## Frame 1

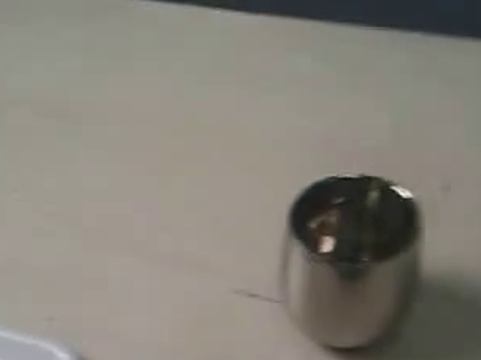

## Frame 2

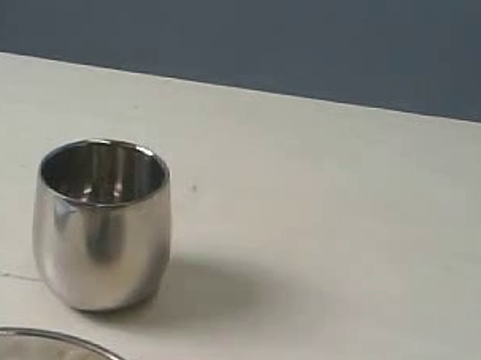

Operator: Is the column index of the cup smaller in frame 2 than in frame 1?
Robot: yes
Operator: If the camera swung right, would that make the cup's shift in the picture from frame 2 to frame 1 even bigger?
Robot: no
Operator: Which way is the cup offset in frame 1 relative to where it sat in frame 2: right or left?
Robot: right
